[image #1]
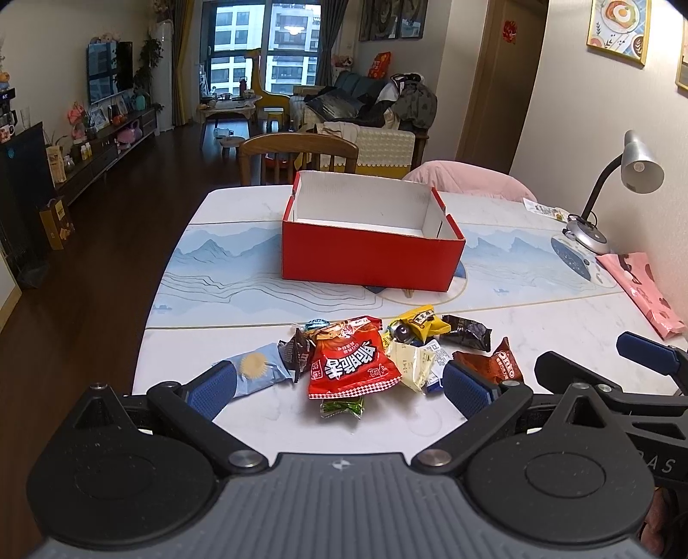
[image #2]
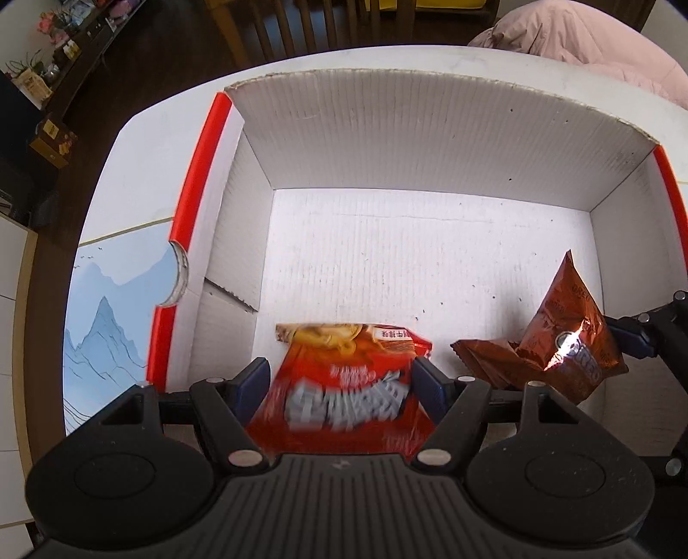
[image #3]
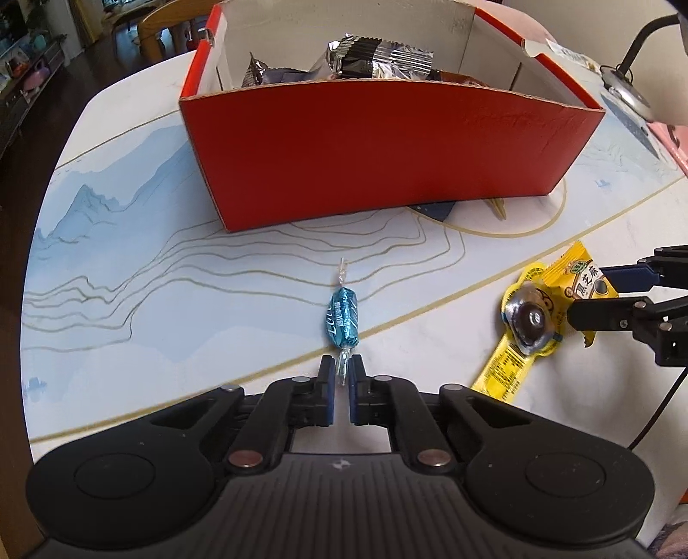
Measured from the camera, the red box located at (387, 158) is 17 cm away.
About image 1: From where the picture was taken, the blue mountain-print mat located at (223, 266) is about 52 cm away.
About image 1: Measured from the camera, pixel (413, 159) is 225 cm away.
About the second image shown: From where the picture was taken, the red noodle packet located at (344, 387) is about 14 cm away.
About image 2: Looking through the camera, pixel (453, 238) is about 22 cm away.
